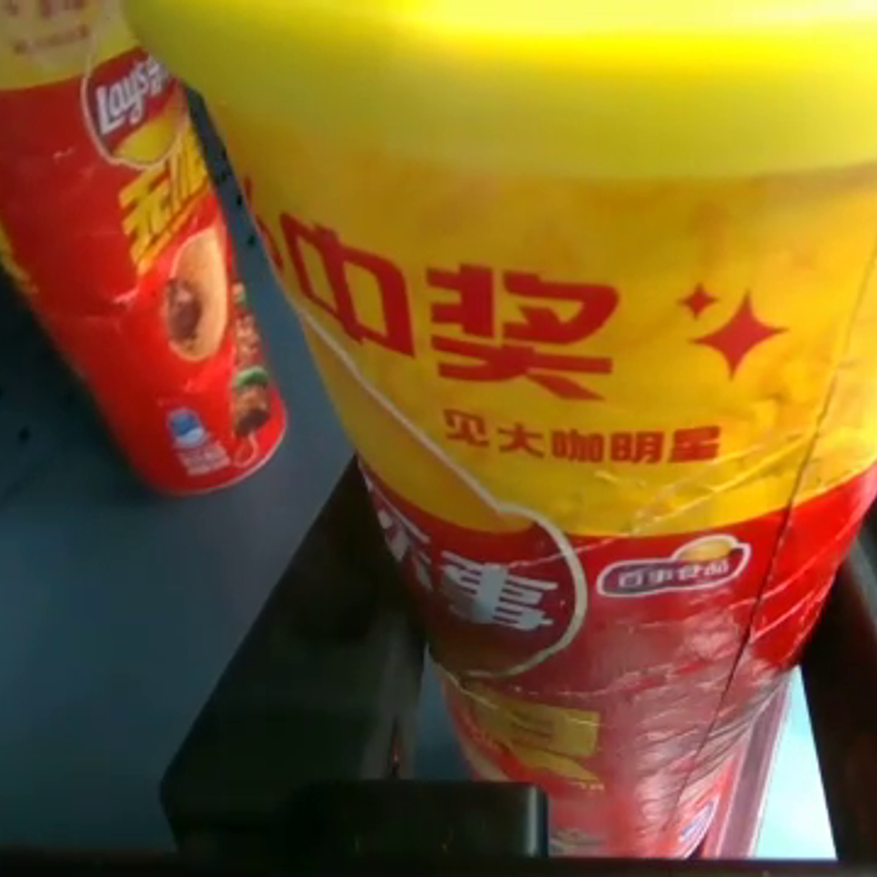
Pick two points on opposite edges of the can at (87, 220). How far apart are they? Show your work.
Actual size ≈ 6.8 cm
Edge pixels: (3, 267), (204, 157)
Size in the image = √((204 - 3)² + (267 - 157)²) = 229 px
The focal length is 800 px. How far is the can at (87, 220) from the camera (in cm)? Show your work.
Distance from the camera = focal length · actual size / size in the image = 800 · 6.8 / 229 = 23.8 cm
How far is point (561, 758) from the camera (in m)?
0.097
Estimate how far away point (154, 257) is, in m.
0.245
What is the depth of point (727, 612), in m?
0.075
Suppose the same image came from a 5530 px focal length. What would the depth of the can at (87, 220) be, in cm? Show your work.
Distance from the camera = focal length · actual size / size in the image = 5530 · 6.8 / 229 = 164.2 cm
